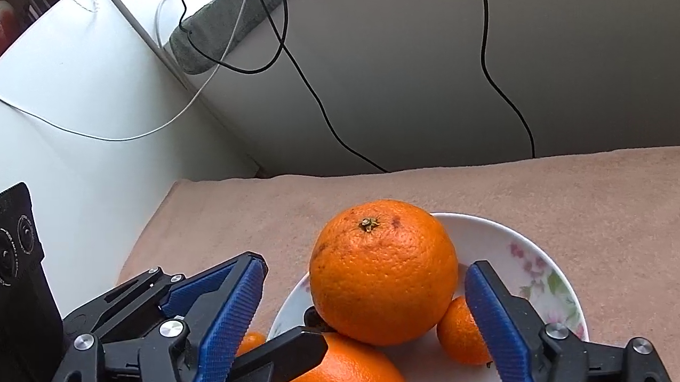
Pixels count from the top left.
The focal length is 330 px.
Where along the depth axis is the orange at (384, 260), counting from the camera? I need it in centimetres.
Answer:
The depth is 13.4cm.
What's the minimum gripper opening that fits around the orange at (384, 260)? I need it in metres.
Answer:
Around 0.068m across.
